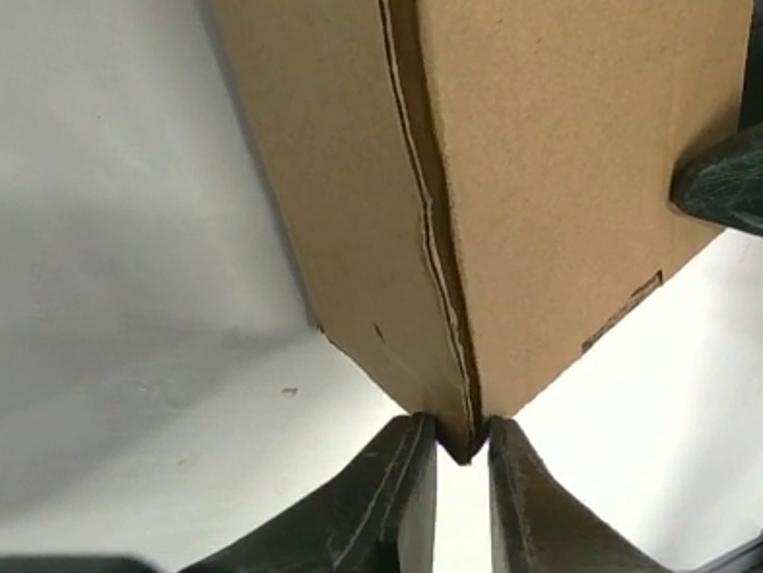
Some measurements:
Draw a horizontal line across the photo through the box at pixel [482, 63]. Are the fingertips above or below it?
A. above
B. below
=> B.
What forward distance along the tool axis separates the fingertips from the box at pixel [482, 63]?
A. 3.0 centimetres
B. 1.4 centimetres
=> B.
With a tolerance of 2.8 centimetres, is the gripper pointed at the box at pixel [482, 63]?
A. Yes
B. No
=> B.
